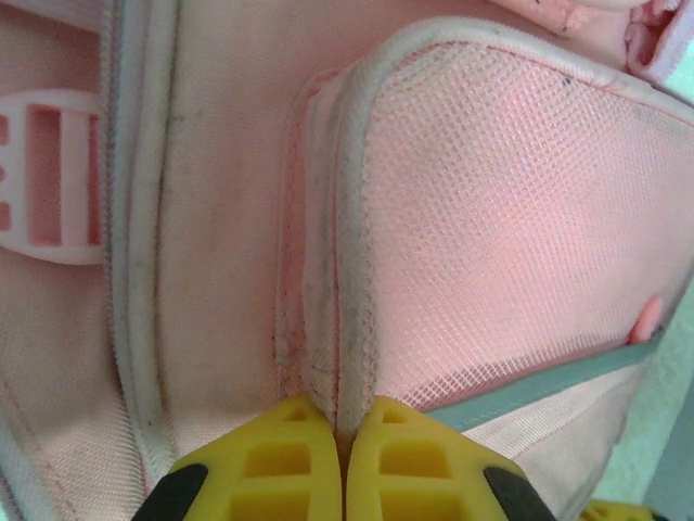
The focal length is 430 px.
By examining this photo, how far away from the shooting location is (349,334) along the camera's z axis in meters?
0.079

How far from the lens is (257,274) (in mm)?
101

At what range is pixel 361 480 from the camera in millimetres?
60

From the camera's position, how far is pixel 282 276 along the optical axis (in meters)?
0.101

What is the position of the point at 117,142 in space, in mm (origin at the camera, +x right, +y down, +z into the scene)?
(-42, -23, 80)

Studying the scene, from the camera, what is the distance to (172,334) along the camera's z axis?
0.308 ft

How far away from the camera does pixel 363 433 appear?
2.91 inches

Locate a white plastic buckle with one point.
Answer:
[49,179]

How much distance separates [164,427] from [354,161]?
0.072 metres

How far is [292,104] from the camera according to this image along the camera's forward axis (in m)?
0.096

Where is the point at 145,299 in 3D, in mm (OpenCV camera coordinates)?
(-40, 7, 88)

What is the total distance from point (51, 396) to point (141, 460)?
0.024 meters

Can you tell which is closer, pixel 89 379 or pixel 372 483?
pixel 372 483

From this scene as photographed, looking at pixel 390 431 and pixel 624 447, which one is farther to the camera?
pixel 624 447

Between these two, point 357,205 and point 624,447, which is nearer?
point 357,205

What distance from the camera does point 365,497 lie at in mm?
57

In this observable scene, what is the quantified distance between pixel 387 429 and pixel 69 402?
0.222ft
